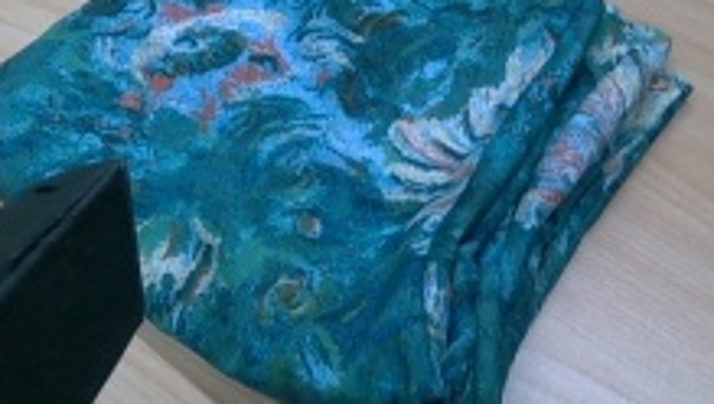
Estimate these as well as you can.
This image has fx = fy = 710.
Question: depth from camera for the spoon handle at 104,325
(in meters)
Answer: No spoon handle visible.

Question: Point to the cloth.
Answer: 353,135

